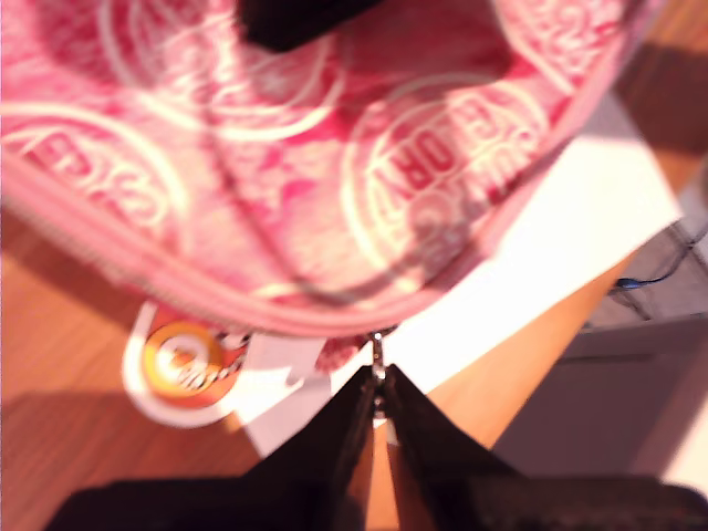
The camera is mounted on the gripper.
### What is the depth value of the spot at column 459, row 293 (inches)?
Close to 8.1 inches.

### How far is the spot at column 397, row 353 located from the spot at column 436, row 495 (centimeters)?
Roughly 12.3 centimeters in a straight line.

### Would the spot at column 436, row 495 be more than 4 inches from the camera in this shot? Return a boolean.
False

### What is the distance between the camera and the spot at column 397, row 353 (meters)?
About 0.196 meters.

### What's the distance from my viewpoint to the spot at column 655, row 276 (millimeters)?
That's 1159 millimeters.

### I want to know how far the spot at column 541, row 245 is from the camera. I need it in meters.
Depth: 0.216 meters.

